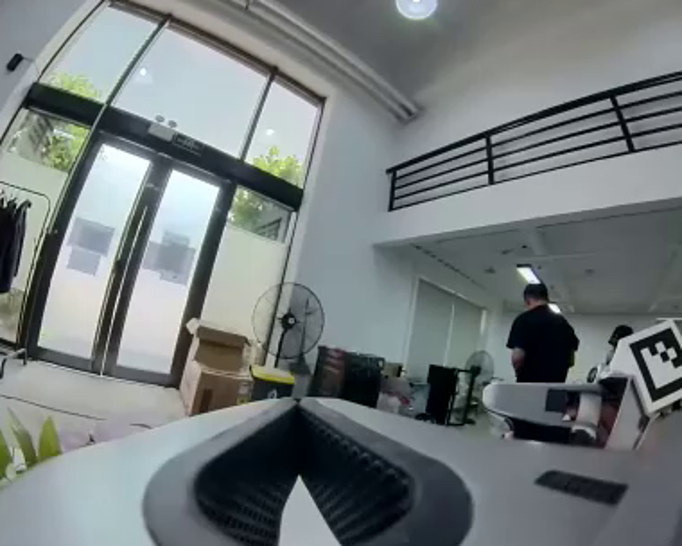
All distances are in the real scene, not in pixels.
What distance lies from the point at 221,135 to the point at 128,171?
118.5 centimetres

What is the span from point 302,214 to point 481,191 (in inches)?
84.31

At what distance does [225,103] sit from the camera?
9.450 feet

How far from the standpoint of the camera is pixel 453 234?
3.182m

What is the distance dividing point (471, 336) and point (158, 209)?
6.414 meters

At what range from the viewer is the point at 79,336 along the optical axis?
6.013ft

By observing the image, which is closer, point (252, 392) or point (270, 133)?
point (252, 392)

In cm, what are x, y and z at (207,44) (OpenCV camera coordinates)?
(-167.2, -310.7, 269.2)

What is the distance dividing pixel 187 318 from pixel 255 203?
156.8 centimetres

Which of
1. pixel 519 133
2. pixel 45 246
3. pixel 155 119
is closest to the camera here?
pixel 45 246

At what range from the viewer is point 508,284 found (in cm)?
539.6

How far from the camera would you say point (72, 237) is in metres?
1.824

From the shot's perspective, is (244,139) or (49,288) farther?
(244,139)

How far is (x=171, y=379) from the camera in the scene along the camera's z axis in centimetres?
236.8

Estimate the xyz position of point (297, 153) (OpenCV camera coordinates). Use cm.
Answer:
(-57.8, -166.5, 354.7)

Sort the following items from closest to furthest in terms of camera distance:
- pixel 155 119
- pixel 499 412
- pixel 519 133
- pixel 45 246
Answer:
1. pixel 499 412
2. pixel 45 246
3. pixel 155 119
4. pixel 519 133

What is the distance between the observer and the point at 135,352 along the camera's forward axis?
2178mm

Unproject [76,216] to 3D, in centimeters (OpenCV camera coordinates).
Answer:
(-251.7, -55.3, 184.6)

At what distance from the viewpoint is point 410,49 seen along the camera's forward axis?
3858 mm

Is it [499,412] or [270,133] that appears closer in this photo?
[499,412]

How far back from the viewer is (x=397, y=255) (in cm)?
425.8

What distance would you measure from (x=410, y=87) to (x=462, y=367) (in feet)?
18.502

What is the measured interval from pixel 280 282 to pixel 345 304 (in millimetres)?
889
